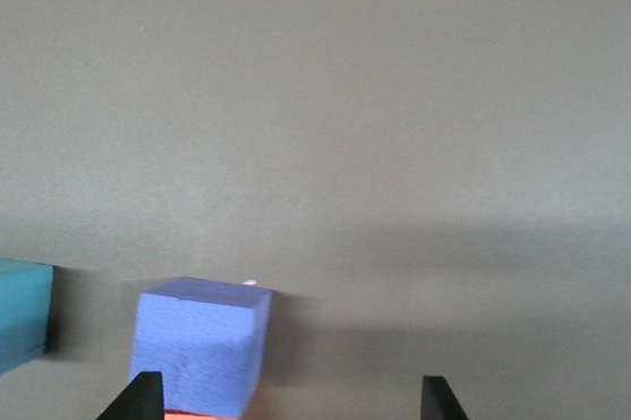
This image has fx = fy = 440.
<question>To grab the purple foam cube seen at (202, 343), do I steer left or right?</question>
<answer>left</answer>
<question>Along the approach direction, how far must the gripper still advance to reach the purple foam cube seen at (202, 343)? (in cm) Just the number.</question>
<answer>5.7</answer>
